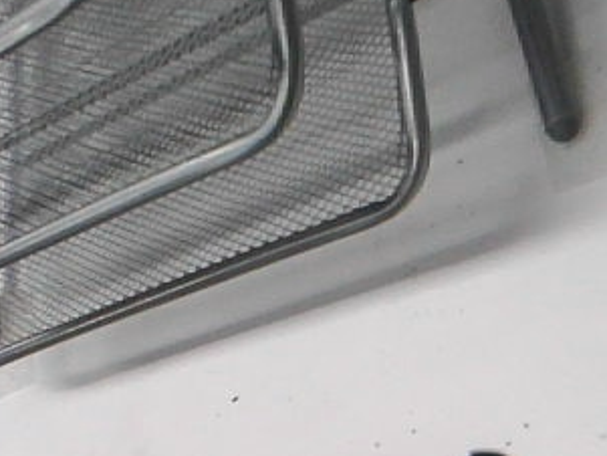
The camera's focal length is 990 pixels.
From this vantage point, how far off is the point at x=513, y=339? 300 mm
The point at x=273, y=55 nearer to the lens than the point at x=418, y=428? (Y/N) Y
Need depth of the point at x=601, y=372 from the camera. 281 mm
